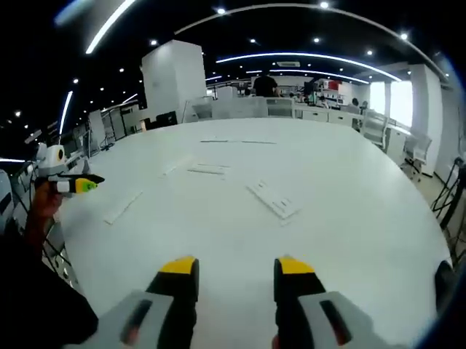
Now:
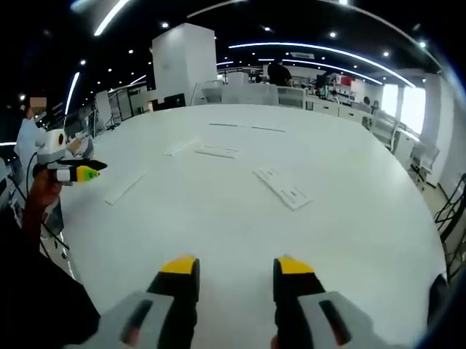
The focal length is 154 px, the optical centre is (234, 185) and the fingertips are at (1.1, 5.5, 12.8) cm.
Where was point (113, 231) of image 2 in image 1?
[114, 248]
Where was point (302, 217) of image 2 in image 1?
[294, 225]
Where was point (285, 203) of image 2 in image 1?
[275, 213]
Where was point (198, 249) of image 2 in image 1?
[197, 255]
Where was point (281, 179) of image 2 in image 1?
[271, 189]
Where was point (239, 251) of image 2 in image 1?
[236, 262]
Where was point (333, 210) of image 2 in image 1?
[323, 216]
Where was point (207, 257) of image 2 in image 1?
[206, 268]
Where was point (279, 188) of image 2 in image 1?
[271, 200]
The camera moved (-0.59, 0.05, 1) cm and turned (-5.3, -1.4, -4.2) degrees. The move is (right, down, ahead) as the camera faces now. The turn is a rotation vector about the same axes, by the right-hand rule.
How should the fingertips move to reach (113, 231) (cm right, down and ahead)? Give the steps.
Match in image 1: (114, 248)
Lens distortion: too large to triangulate
Estimated depth ≈ 16.4 cm
Right of the camera ≈ -17.3 cm
Down from the camera ≈ 6.6 cm
From the fingertips = (right, down, depth) − fingertips = (-17.3, 6.6, 16.4) − (1.1, 5.5, 12.8) = (-18.4, 1.1, 3.6) cm
Would closing now pinch that exact spot? no
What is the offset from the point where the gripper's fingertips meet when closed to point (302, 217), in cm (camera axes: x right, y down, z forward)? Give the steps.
Match in image 1: (294, 225)
Lens distortion: small
With the camera's turn undone = (294, 225) rotated by (5.3, 1.4, 4.2) degrees = (295, 215)
Shift in x = 295 − 302 = -7 px, too small to triangulate
Estimated depth ≈ 17.7 cm
Right of the camera ≈ 8.5 cm
Down from the camera ≈ 4.0 cm
From the fingertips = (right, down, depth) − fingertips = (8.5, 4.0, 17.7) − (1.1, 5.5, 12.8) = (7.4, -1.5, 4.9) cm
Would closing now pinch that exact spot? no
